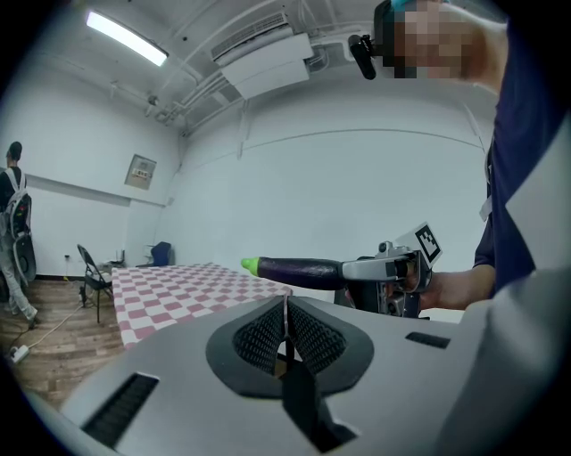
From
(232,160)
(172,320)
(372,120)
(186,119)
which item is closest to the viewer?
(172,320)

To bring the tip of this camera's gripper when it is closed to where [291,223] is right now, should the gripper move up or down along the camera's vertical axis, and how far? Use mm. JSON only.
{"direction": "up", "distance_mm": 100}

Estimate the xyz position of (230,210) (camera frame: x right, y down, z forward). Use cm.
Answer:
(-59.4, -19.9, 140.1)

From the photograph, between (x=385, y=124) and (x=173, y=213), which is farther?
(x=173, y=213)

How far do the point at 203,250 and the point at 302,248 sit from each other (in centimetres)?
128.7

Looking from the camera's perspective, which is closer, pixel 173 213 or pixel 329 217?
pixel 329 217

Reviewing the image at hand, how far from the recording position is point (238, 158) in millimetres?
1445

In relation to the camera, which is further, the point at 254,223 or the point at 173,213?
the point at 173,213

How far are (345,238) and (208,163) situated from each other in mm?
2059

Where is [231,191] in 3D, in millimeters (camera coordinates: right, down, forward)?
(-605, -428, 1430)

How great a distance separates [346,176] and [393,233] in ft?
1.77

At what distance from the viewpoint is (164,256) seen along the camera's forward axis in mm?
1733

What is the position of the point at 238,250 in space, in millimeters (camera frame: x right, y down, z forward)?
(-468, 222, 1304)

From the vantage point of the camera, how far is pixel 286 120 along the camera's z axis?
1.23 metres

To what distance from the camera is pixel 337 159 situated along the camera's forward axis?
38.79 inches

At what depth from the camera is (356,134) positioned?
0.93 metres

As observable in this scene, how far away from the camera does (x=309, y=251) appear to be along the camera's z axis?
1.02m

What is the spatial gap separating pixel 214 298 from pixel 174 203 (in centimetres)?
236.2

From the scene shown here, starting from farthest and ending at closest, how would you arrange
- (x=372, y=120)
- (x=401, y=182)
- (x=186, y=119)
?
1. (x=186, y=119)
2. (x=372, y=120)
3. (x=401, y=182)

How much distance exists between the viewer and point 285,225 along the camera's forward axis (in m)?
1.12

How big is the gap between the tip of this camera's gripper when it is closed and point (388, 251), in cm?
18.9

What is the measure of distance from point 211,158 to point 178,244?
147.2cm

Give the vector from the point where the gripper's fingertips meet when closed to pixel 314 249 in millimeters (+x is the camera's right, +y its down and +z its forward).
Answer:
(216, 108, 893)

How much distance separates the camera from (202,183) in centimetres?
172.7

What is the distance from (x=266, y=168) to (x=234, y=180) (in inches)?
17.06

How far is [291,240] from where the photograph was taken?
108.6cm

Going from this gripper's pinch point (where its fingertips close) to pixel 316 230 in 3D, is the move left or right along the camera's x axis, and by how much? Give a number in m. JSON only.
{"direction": "right", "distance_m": 0.230}
